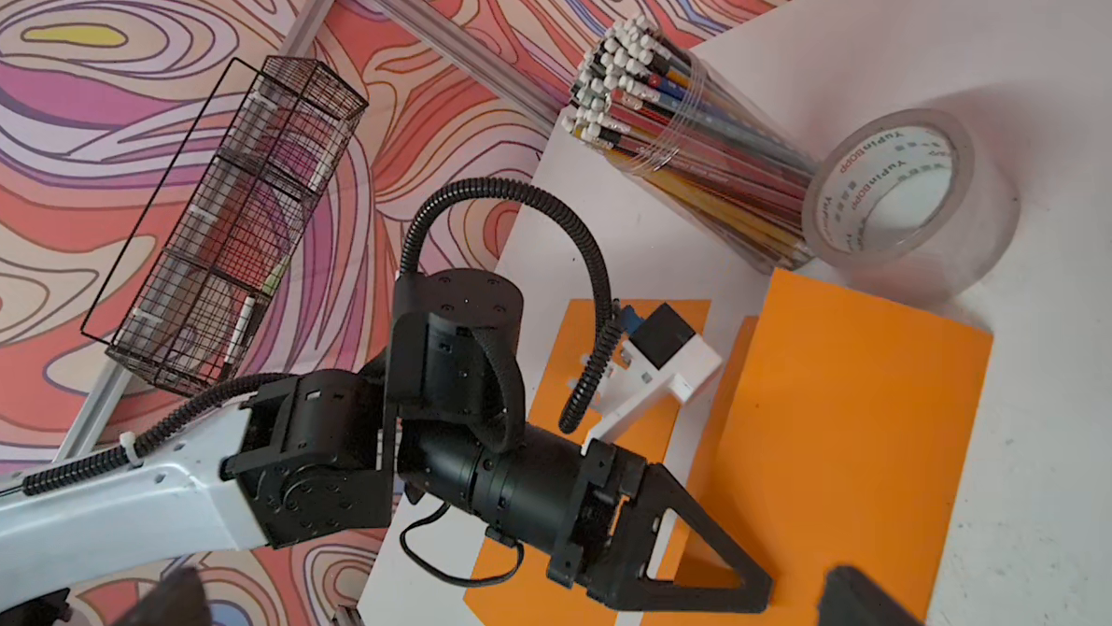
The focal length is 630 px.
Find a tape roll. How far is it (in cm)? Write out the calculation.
Location: (918, 258)
Endpoints: (848, 138), (968, 286)
Size in pixels = √((968 − 848)² + (286 − 138)²) = 191 px
Actual size ≈ 10.5 cm
Depth = focal length × actual size / size in pixels = 630 × 10.5 / 191 = 34.6 cm
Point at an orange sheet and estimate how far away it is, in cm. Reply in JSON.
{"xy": [830, 468], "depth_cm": 31.8}
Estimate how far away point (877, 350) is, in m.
0.328
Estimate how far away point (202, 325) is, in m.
0.753
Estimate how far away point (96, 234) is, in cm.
73.5
